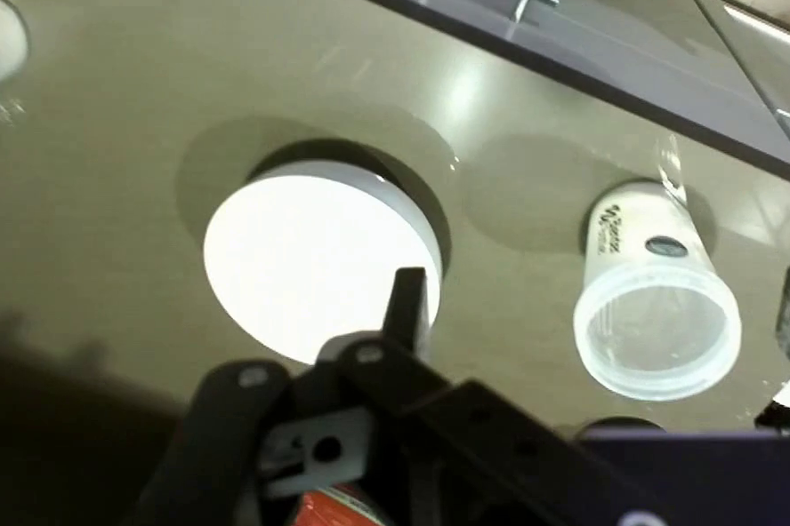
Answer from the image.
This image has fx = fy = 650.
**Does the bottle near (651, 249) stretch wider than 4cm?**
yep

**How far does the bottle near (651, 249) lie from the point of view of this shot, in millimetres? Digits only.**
376

